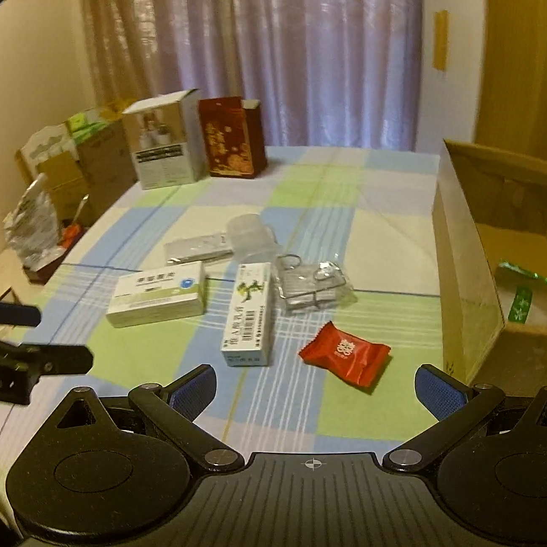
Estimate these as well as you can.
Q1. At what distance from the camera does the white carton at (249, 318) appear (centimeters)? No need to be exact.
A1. approx. 30 centimeters

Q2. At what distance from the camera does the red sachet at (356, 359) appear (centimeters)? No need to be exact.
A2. approx. 27 centimeters

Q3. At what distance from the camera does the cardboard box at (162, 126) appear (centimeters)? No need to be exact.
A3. approx. 49 centimeters

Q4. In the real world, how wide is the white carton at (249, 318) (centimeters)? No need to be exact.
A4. approx. 4 centimeters

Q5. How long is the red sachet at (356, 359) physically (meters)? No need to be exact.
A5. approx. 0.07 meters

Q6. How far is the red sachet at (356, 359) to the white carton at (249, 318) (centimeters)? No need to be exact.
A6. approx. 11 centimeters

